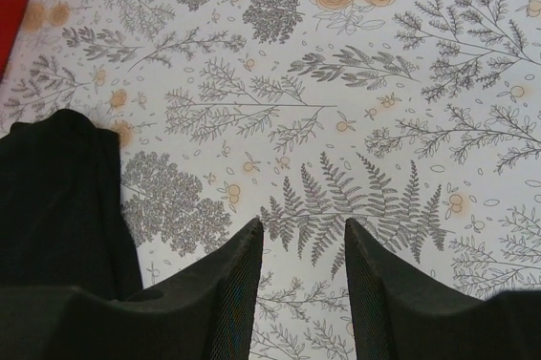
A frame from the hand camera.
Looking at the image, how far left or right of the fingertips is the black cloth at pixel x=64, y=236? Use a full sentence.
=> The sideways correction needed to align the end effector with the black cloth at pixel x=64, y=236 is 223 mm to the left.
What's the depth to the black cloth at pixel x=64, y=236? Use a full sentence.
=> The distance from the camera to the black cloth at pixel x=64, y=236 is 344 mm.
